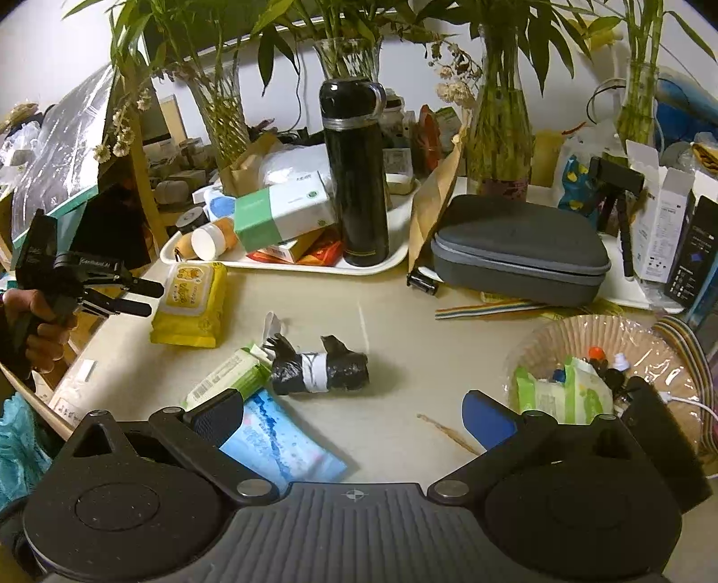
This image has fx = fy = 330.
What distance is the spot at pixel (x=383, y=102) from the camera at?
0.296 meters

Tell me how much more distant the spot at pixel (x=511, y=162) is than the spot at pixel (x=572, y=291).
0.134 meters

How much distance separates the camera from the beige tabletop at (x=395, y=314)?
0.382 meters

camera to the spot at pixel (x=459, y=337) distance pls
0.347 meters

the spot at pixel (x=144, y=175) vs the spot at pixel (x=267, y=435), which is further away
the spot at pixel (x=144, y=175)

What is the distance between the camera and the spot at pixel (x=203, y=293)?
0.393 meters

